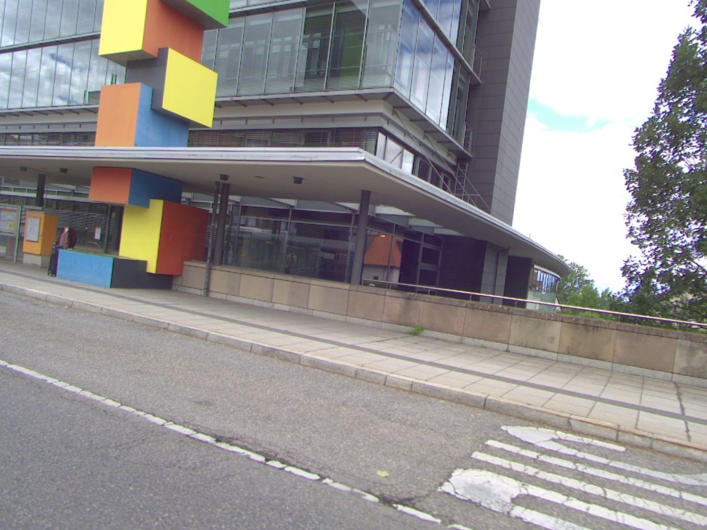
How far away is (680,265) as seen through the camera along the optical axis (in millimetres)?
10587

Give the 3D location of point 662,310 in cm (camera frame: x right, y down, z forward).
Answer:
(828, 116, 1269)

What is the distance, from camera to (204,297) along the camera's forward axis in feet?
46.6

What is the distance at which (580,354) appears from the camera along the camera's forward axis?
933 cm

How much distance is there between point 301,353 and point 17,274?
1094 cm

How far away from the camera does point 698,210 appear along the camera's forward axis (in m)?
10.2

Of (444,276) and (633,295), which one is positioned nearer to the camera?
(633,295)

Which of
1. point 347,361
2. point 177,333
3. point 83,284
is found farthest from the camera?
point 83,284

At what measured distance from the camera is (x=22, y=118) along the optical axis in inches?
1104

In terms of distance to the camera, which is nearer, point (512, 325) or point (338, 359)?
point (338, 359)

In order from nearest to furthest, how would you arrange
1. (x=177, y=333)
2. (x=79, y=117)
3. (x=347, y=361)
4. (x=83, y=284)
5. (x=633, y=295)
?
1. (x=347, y=361)
2. (x=177, y=333)
3. (x=83, y=284)
4. (x=633, y=295)
5. (x=79, y=117)

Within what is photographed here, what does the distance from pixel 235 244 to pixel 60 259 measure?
20.2 ft

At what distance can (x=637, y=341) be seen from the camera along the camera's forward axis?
882 centimetres

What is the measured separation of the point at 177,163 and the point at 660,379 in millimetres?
11266

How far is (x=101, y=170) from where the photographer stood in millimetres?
14872

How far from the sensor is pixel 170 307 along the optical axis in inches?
435

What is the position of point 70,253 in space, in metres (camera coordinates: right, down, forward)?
(-7.98, -0.30, 14.77)

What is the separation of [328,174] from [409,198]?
2540 mm

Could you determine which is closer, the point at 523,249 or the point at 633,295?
the point at 633,295

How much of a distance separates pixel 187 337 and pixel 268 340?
143 centimetres

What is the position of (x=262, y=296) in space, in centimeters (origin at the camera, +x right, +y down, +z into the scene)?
(-244, 83, 1360)

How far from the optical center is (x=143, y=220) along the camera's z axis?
14.8m

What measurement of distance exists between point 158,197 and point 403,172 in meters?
7.51
